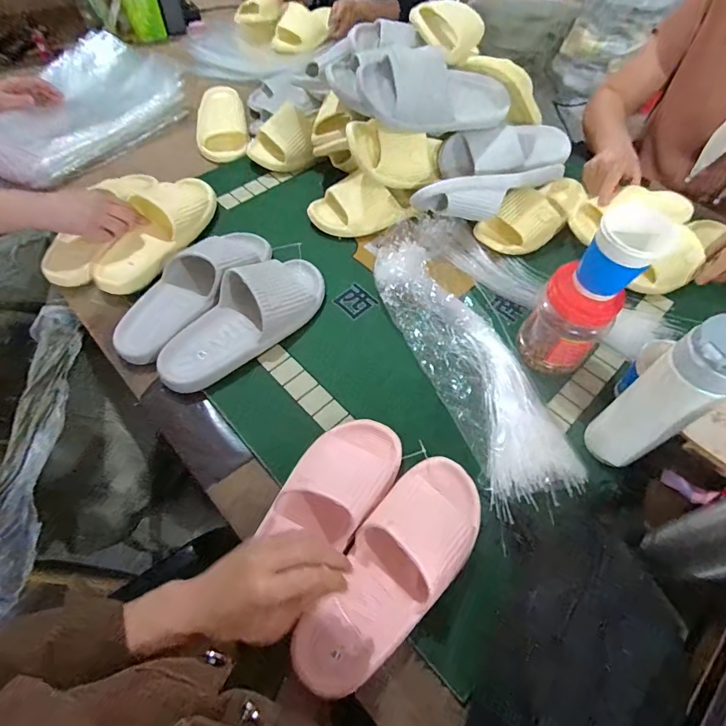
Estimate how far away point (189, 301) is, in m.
0.594
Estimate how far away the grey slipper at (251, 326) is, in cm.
59.8
